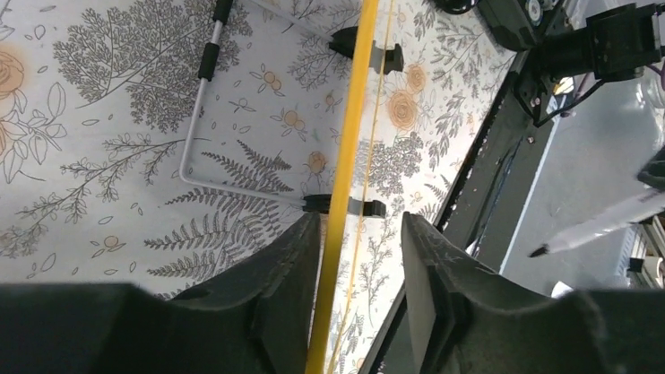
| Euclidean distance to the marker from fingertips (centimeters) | 11.0 |
